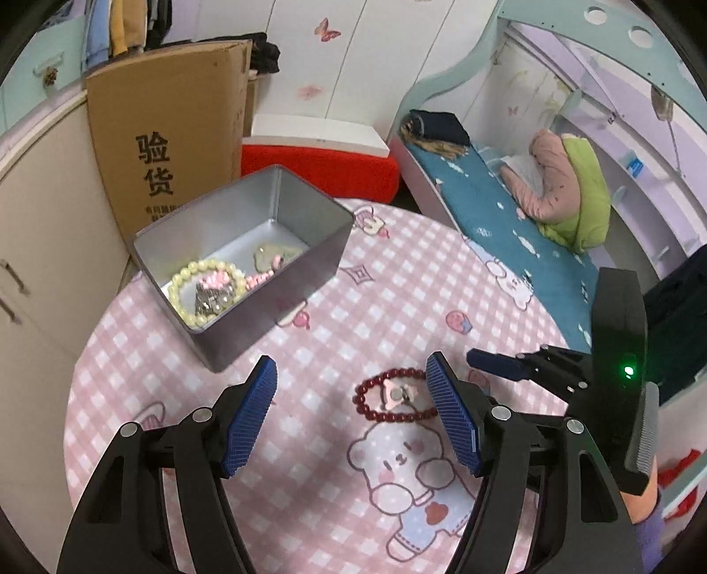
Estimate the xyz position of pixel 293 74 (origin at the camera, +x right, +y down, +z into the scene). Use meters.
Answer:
(-0.265, -1.054, 0.978)

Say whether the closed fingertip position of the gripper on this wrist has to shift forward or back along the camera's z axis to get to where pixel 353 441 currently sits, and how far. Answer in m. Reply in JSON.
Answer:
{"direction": "forward", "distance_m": 0.043}

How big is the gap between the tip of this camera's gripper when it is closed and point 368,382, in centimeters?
7.9

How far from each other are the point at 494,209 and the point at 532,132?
3.469 feet

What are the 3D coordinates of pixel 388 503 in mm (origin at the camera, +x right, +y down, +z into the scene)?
(28, 149, 152)

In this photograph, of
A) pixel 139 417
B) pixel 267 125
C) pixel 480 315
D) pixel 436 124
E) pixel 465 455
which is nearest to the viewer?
pixel 465 455

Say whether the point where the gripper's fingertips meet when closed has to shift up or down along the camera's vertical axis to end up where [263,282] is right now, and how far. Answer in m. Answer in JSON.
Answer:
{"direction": "up", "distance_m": 0.041}

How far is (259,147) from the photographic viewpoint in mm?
969

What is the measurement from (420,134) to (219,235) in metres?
1.235

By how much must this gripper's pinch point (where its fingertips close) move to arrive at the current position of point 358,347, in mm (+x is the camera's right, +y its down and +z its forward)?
(8, 8, 87)

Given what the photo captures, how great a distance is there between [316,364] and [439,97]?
62.54 inches

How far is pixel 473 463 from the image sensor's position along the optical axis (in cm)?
6.2

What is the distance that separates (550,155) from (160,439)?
5.488 ft

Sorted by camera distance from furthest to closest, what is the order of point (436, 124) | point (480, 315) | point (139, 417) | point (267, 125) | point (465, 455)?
1. point (436, 124)
2. point (267, 125)
3. point (480, 315)
4. point (139, 417)
5. point (465, 455)

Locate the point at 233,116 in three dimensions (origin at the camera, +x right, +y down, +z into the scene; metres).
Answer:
(-0.316, -0.483, 0.582)

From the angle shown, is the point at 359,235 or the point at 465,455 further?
the point at 359,235

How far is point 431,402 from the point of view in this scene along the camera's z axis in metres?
0.205

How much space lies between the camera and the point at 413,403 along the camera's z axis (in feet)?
0.660

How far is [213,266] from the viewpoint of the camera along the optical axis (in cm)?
21.6

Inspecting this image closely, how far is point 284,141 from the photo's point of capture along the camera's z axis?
3.308 ft

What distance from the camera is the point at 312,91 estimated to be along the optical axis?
1081 millimetres

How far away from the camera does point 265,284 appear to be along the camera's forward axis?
15.0 cm

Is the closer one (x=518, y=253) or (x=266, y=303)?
(x=266, y=303)

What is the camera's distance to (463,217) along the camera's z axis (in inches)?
36.55

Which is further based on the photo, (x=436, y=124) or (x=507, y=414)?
(x=436, y=124)

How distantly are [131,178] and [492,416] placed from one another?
3.112 ft

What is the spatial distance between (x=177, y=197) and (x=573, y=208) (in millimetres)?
1680
